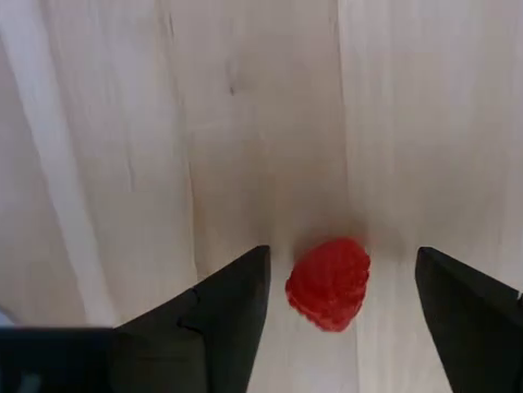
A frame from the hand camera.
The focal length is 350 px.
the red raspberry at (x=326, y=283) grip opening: 2.0 centimetres
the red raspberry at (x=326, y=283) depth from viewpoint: 9.2 centimetres
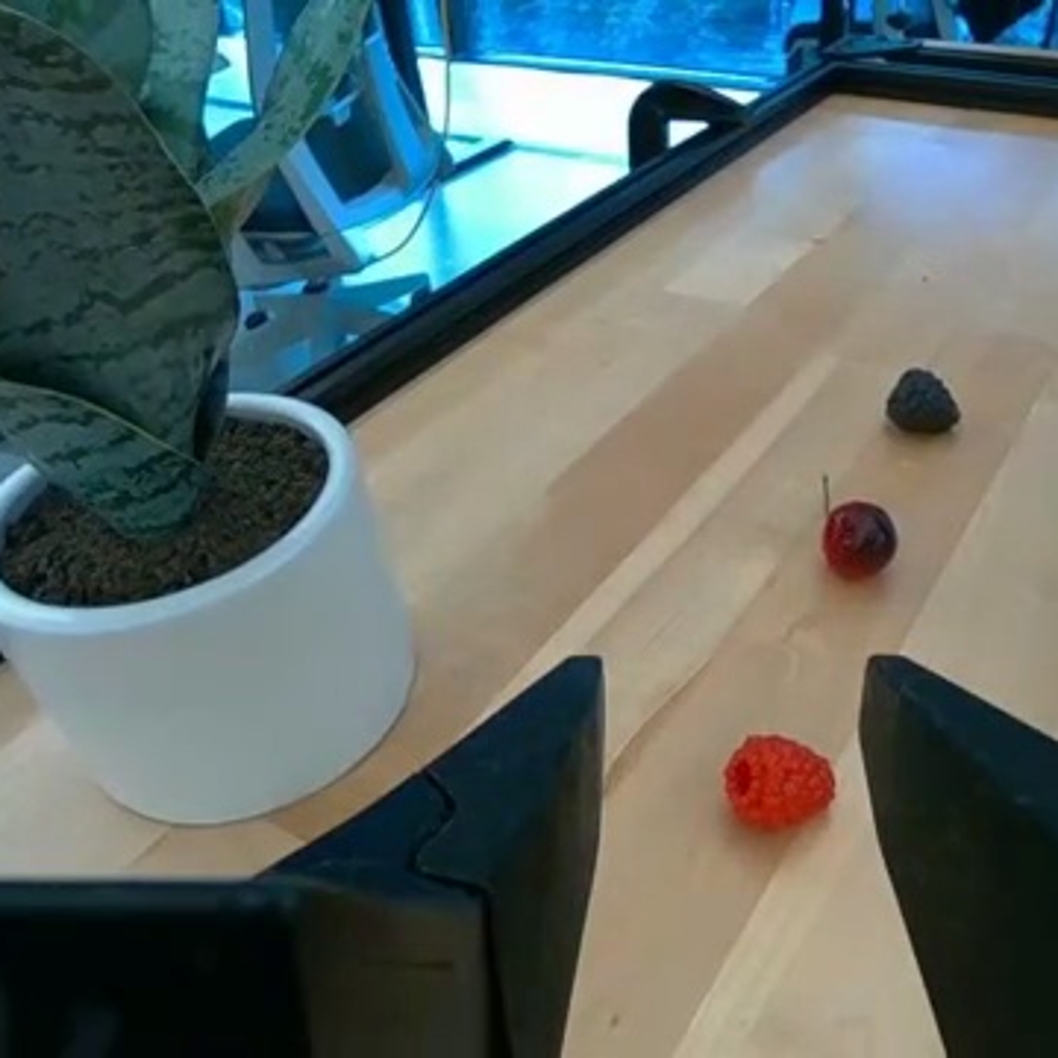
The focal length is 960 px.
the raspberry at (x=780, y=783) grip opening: 2.3 centimetres
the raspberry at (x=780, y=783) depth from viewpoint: 22.9 centimetres
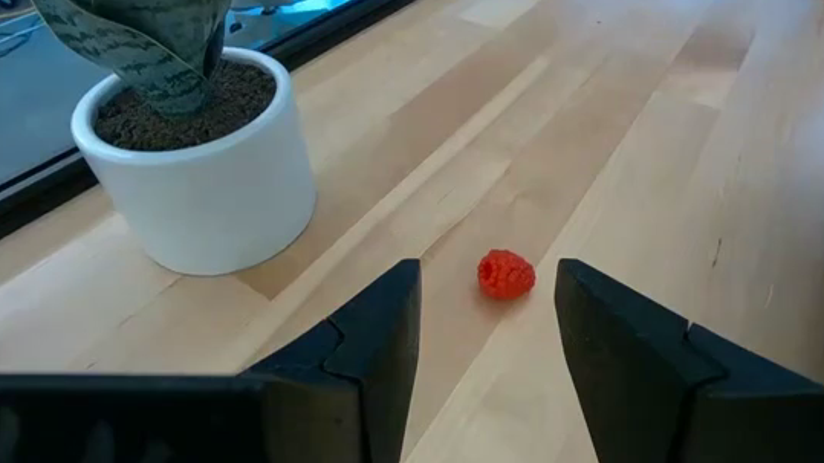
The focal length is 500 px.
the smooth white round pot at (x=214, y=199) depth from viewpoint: 20.9 centimetres
